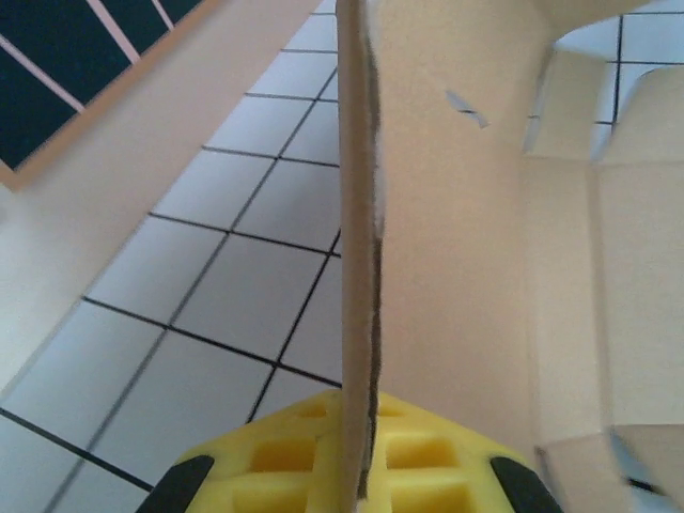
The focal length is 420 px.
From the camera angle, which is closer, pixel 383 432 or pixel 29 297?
pixel 383 432

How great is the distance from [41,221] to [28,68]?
0.109 meters

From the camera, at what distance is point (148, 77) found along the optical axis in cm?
38.5

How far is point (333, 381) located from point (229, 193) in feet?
0.725

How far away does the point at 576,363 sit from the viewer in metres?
0.186

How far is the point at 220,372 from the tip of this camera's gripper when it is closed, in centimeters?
23.1

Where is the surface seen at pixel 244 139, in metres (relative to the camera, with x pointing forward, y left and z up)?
(0.462, 0.105, 0.131)

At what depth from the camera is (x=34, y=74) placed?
0.300 m

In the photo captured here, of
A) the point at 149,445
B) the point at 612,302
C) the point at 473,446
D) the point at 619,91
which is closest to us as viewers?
the point at 473,446

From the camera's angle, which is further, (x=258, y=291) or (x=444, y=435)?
(x=258, y=291)

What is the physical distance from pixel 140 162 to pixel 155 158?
0.060 feet

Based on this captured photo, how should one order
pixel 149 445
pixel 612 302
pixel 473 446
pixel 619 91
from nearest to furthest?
1. pixel 473 446
2. pixel 612 302
3. pixel 149 445
4. pixel 619 91

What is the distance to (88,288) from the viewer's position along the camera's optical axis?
371 millimetres

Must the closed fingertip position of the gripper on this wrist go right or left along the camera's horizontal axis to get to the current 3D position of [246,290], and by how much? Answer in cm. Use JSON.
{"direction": "left", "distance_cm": 7.7}

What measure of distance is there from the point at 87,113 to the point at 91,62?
40 mm

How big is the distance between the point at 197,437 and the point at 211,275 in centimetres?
13.2

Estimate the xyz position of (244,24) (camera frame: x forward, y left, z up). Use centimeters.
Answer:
(49.0, 11.2, 27.4)

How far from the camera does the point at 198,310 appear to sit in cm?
33.8

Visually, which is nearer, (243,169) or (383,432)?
(383,432)

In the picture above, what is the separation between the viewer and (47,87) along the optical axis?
12.15 inches

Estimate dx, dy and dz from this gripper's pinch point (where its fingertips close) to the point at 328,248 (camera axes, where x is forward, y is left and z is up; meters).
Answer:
(0.258, 0.011, 0.043)

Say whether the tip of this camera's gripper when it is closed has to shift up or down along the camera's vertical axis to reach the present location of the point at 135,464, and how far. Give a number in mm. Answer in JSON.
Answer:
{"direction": "down", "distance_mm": 100}

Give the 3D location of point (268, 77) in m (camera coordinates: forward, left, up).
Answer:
(0.529, 0.090, 0.228)

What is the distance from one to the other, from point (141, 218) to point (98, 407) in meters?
0.183

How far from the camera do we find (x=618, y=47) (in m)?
0.441

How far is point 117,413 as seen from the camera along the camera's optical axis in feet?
0.977

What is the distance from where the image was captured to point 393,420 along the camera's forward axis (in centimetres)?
7.6
